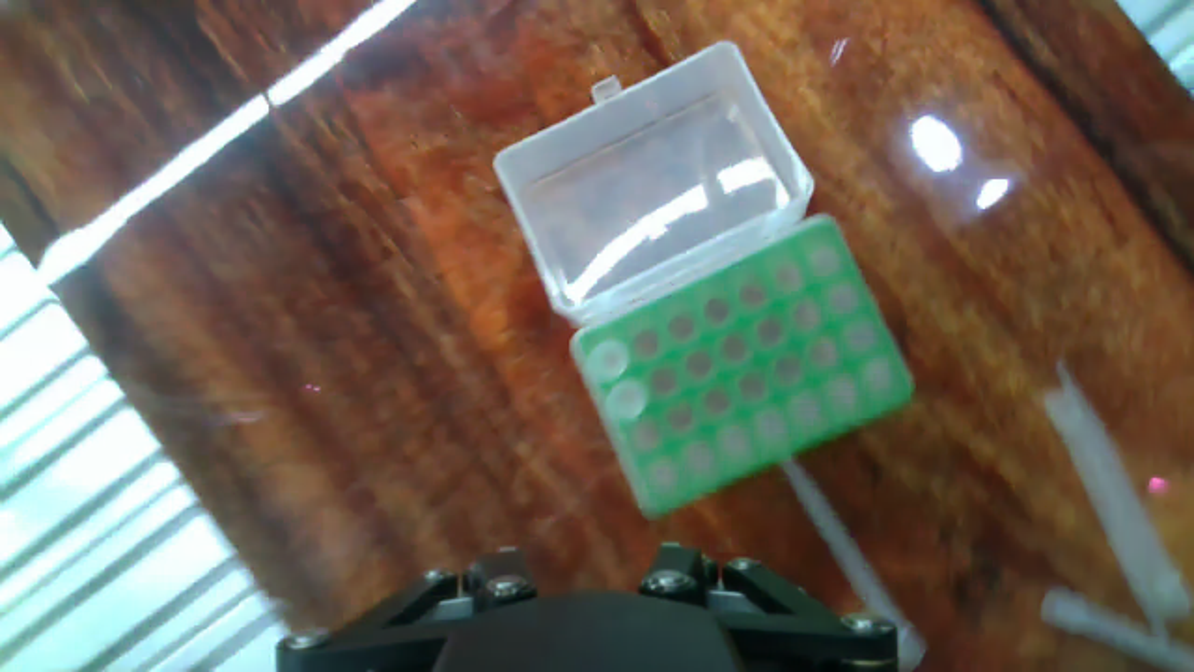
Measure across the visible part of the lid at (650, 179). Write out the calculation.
Actual size ≈ 14.0 cm
Endpoints: (527, 237), (776, 121)
Size in the image = √((776 - 527)² + (237 - 121)²) = 275 px
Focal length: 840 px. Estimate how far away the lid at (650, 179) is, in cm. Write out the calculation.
Depth = focal length × actual size / size in the image = 840 × 14.0 / 275 = 42.8 cm
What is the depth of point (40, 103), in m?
0.454
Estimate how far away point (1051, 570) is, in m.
0.439
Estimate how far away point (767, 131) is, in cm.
43.1
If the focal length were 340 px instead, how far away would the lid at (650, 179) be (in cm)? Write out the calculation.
Depth = focal length × actual size / size in the image = 340 × 14.0 / 275 = 17.3 cm
